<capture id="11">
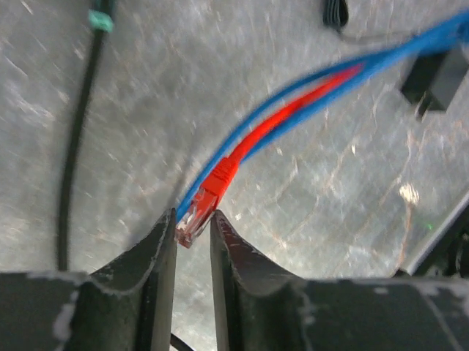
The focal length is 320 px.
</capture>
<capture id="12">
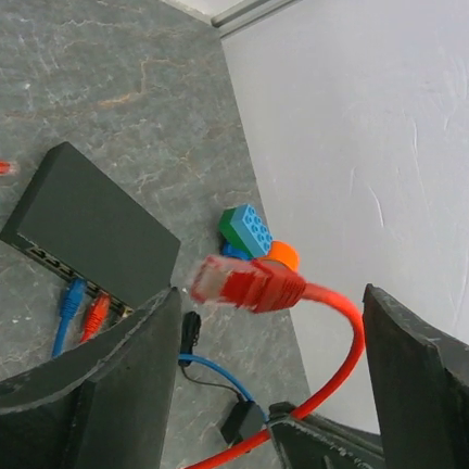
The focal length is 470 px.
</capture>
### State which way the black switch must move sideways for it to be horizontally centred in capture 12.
right

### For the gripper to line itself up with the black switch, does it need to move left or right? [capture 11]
right

